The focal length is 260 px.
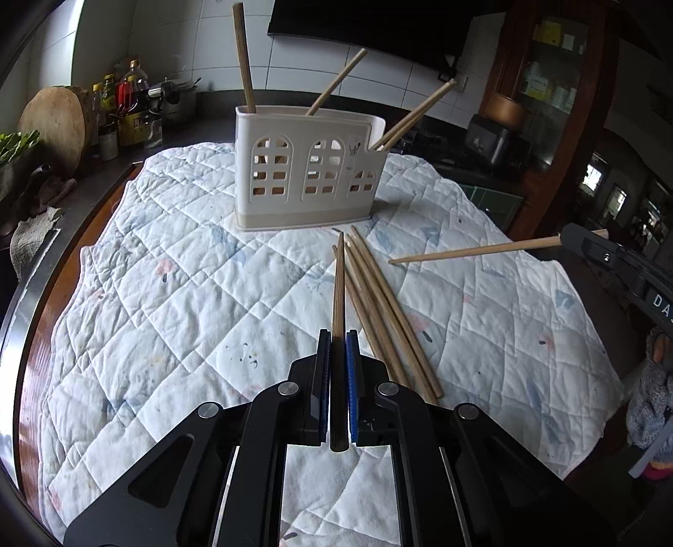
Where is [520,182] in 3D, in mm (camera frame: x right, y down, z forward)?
(912, -450, 1021)

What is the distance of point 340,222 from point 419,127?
114.2 centimetres

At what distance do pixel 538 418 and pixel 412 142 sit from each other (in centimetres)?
99.1

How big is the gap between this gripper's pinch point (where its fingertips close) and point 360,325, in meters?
0.109

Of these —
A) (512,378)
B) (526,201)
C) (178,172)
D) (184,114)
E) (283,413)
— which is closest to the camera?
(283,413)

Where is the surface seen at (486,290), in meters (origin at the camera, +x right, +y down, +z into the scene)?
(0.201, 0.025, 0.313)

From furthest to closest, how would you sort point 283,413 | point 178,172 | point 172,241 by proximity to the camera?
point 178,172 > point 172,241 > point 283,413

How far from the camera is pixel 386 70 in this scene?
93.1cm

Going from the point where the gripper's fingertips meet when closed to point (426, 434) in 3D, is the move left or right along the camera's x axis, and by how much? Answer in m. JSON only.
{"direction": "right", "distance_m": 0.024}

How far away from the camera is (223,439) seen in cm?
6.2

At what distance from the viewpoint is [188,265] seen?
246 millimetres

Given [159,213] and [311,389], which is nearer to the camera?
[311,389]

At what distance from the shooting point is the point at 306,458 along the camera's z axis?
142 mm

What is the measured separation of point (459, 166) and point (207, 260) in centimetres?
96.5

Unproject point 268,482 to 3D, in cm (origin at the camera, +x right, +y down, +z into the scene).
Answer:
(-1.6, 4.7, 4.3)

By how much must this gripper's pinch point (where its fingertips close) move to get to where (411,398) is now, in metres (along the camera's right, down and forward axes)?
(0.023, 0.005, -0.057)

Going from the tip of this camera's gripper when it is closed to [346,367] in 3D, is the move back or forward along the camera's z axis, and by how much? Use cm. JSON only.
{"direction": "back", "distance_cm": 3.2}

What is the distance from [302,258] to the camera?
287mm

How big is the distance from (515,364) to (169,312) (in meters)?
0.362

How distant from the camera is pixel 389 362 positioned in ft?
0.688

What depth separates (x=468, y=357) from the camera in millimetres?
227

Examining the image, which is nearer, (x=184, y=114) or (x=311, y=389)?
(x=311, y=389)

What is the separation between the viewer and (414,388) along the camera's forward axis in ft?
0.640

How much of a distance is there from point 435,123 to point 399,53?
1.513 feet

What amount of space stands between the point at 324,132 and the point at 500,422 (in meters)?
0.341

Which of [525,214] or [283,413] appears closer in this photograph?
[283,413]

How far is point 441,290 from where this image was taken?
0.957 feet
